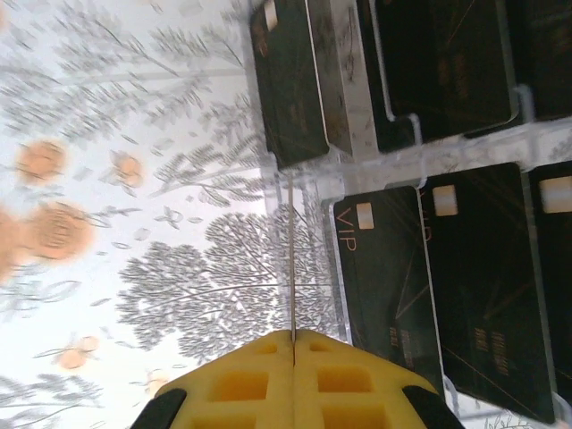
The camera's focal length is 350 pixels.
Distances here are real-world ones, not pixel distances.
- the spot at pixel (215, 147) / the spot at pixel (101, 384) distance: 14.2 centimetres
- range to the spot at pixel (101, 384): 18.6 centimetres
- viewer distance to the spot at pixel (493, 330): 12.0 centimetres
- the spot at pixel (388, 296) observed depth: 14.5 centimetres
